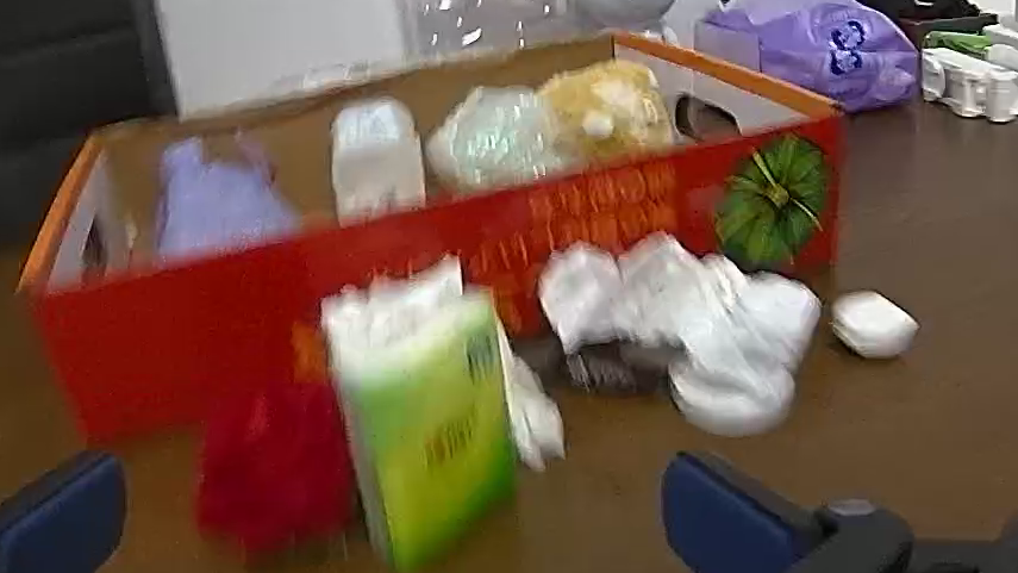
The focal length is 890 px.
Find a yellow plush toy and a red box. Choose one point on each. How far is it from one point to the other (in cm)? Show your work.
Yellow plush toy: at (609, 109), depth ≈ 41.4 cm
Red box: at (145, 341), depth ≈ 29.4 cm
Offset across the image ≈ 21.1 cm
Depth offset = 41.4 − 29.4 = 12.0 cm
Total distance = √(offset across the image² + depth offset²) = √(21.1² + 12.0²) = 24.3 cm
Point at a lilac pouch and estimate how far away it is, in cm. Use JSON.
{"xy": [800, 29], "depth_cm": 54.2}
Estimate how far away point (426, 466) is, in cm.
22.3
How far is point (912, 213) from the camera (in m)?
0.38
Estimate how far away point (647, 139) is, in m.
0.41
